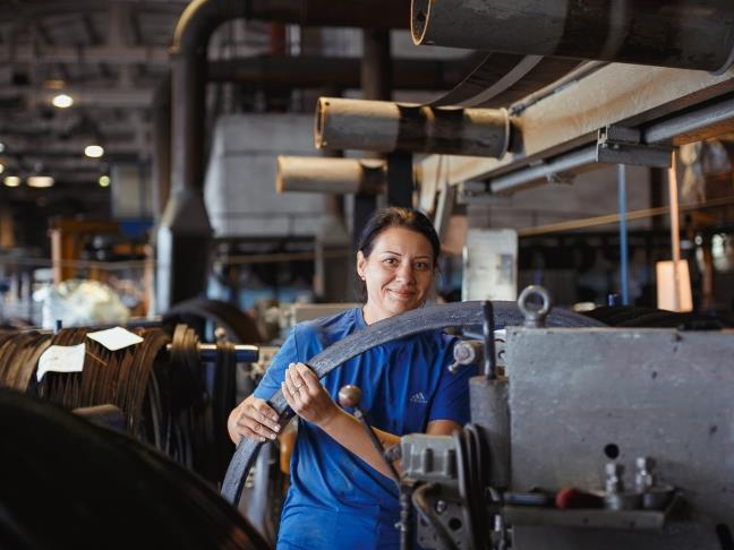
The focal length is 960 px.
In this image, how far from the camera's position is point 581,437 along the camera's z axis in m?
1.27

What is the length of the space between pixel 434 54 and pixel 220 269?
15.2 feet

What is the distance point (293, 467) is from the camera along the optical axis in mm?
2083

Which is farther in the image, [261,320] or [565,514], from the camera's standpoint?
[261,320]

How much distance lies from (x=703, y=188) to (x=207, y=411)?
4.85 meters

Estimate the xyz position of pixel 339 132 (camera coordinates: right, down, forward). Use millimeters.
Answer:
(-88, -451, 3039)

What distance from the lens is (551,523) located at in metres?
1.17

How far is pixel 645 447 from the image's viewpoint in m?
1.24

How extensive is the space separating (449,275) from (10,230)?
24365 mm

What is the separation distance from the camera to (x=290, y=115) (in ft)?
42.8

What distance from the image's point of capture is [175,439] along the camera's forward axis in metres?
3.76

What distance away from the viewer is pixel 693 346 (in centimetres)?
122

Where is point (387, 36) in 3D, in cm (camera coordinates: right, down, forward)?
(17, -192, 771)

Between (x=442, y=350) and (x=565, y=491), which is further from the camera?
(x=442, y=350)

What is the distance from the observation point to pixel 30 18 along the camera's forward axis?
47.5ft

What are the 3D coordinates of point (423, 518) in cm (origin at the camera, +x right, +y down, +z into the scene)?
(8, 35, 136)

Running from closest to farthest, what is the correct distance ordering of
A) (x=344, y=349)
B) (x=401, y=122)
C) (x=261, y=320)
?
(x=344, y=349) < (x=401, y=122) < (x=261, y=320)

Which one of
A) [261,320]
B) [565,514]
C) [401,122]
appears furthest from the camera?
[261,320]

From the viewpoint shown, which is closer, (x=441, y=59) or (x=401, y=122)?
(x=401, y=122)

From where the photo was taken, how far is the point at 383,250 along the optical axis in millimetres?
2094

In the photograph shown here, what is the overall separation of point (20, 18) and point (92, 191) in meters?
16.7

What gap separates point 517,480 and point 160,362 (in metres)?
2.58

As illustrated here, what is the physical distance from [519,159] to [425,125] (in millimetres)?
340
